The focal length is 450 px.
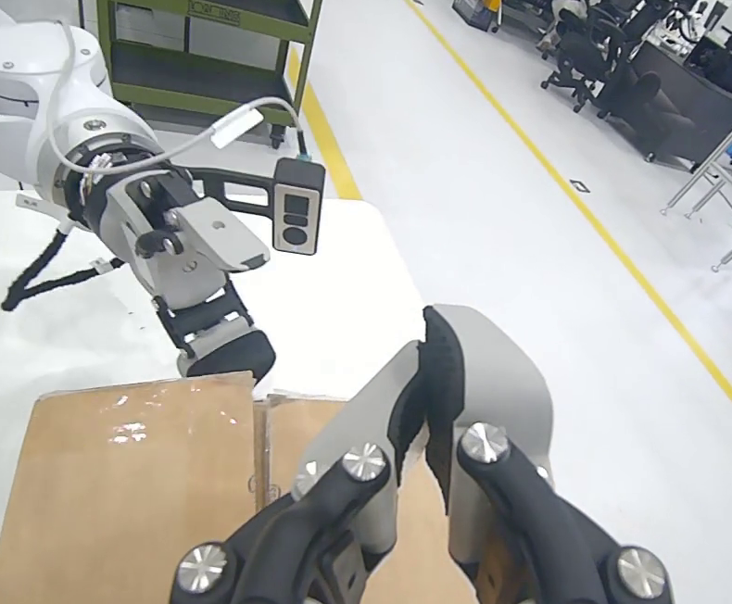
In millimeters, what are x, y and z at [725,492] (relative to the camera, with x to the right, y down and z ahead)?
(1203, 639, 1234)

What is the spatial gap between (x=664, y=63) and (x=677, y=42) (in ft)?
1.15

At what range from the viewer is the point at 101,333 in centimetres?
47.8

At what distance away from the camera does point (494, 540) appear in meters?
0.07

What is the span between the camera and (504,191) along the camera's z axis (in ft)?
6.79

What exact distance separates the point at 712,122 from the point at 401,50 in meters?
2.13

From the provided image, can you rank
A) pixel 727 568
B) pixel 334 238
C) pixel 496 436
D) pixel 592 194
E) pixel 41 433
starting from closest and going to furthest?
pixel 496 436 → pixel 41 433 → pixel 334 238 → pixel 727 568 → pixel 592 194

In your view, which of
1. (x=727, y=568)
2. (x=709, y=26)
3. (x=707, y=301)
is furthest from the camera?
(x=709, y=26)

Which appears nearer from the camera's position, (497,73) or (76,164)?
(76,164)

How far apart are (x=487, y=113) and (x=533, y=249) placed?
1.18 m

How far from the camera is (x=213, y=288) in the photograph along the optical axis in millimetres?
301

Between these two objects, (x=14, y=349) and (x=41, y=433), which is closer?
(x=41, y=433)

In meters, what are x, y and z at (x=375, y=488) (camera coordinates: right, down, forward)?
(0.001, 0.032, 0.075)

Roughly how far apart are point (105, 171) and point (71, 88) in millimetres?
81

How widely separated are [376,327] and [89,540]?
0.40 m

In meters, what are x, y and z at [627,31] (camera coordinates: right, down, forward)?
(1.851, -1.967, 2.969)

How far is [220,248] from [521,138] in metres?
2.66

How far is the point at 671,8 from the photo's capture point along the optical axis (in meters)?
2.83

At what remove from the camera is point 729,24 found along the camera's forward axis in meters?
2.55

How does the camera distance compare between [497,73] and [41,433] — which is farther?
[497,73]

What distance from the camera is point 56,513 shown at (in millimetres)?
229

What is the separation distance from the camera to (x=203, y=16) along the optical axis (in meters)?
1.42

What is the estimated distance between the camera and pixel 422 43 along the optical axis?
9.877ft
